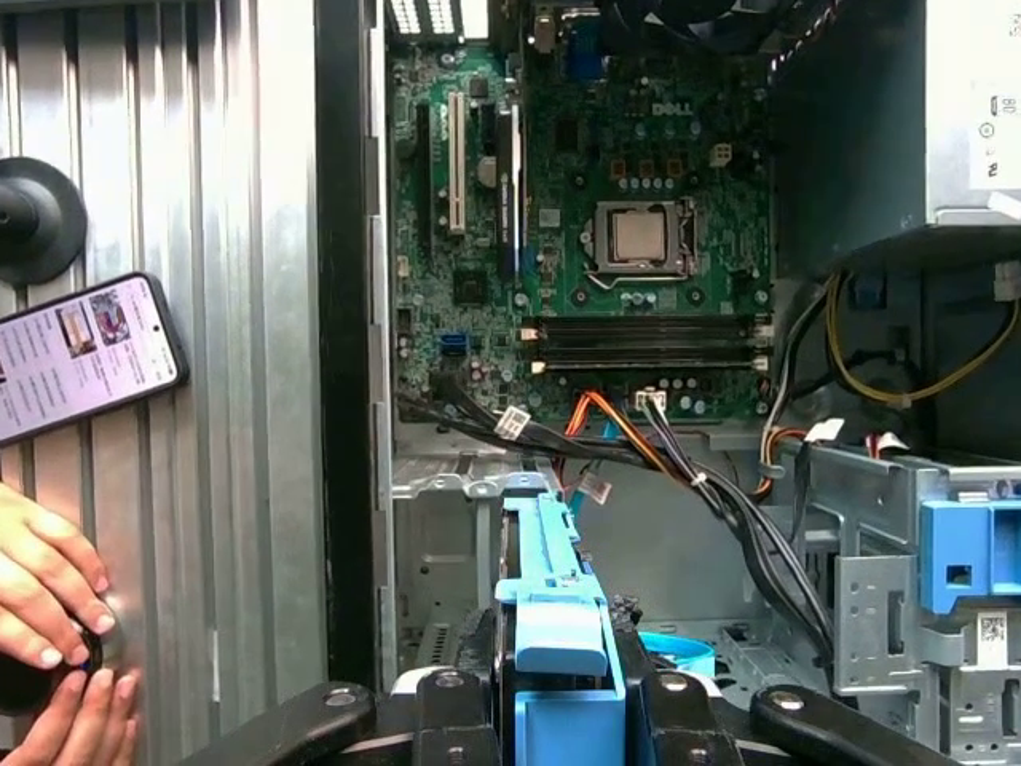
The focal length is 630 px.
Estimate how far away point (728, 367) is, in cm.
40.2
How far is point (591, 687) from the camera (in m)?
0.121
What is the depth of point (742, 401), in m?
0.414
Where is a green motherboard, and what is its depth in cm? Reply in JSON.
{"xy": [635, 144], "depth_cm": 40.6}
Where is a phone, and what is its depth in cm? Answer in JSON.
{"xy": [83, 355], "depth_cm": 40.9}
